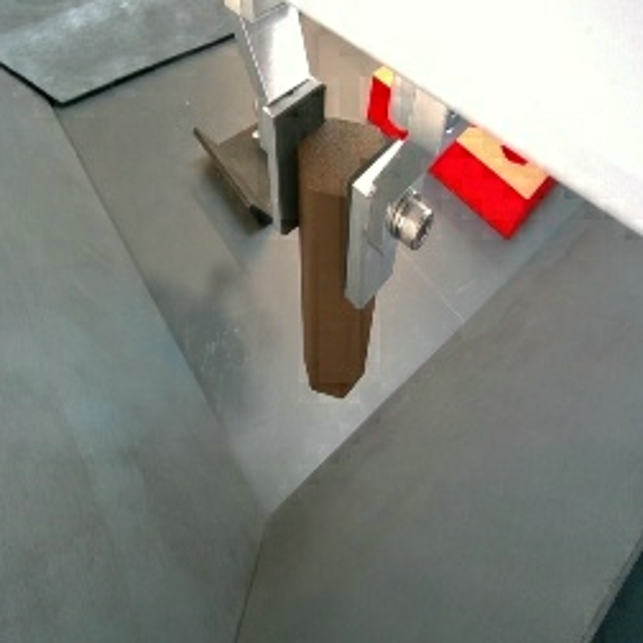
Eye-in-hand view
[request] What's the depth of the spot at (486,315) in this frame, in cm?
[reply] 40.3 centimetres
[request] I need to know which of the spot at (475,34) and the spot at (501,488) is farther from the camera.
[reply] the spot at (501,488)
[request] farther from camera: the spot at (391,287) or the spot at (549,450)?
[reply] the spot at (391,287)
[request] which one closer to camera, the spot at (57,154) or the spot at (269,544)?
[reply] the spot at (269,544)
[request] Estimate the true distance between the spot at (486,315) and the spot at (57,154). Report lengths in cm.
[reply] 48.6 centimetres
[request] How much distance lies between the spot at (475,34) and the spot at (391,287), point to point, in cm?
[reply] 37.7 centimetres
